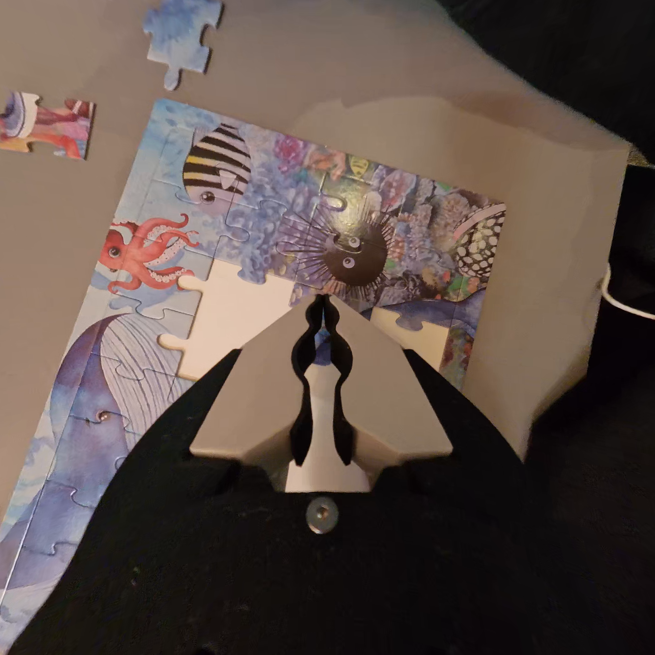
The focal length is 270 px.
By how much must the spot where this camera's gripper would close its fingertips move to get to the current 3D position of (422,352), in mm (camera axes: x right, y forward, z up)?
(54, 5, -29)

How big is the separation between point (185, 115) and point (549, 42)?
21.0 centimetres

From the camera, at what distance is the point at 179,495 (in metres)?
0.056

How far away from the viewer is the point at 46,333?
149 millimetres

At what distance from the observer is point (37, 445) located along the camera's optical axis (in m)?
0.145

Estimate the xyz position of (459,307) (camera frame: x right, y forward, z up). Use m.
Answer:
(0.077, 0.161, 0.012)

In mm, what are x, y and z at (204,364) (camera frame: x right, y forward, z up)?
(-68, 152, -20)

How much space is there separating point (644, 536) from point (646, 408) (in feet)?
0.188

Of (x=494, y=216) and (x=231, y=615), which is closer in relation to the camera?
(x=231, y=615)

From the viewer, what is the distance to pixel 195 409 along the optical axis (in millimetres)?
75

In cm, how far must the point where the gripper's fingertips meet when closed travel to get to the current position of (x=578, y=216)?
16.3

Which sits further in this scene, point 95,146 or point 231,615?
point 95,146

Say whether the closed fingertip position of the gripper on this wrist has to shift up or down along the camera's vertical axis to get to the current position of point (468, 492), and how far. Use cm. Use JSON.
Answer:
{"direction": "down", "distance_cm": 4.9}

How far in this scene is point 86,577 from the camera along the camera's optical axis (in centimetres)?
4.6

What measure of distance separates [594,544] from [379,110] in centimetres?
25.5

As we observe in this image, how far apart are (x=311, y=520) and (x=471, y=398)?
137mm

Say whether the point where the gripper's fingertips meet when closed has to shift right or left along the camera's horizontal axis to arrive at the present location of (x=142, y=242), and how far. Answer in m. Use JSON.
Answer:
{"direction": "left", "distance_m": 0.105}

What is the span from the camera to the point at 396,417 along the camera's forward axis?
2.87 inches

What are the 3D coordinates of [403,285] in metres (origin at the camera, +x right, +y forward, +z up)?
(0.044, 0.160, 0.024)

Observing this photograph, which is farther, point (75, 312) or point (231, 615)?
point (75, 312)

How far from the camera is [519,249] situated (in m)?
0.165

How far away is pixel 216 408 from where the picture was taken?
0.075m

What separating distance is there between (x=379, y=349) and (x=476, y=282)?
101 mm

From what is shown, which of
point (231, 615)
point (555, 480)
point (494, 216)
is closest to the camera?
point (231, 615)

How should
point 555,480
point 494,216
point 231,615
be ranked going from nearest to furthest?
point 231,615 < point 555,480 < point 494,216

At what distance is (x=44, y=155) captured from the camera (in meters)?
0.156

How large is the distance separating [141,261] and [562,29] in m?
0.260
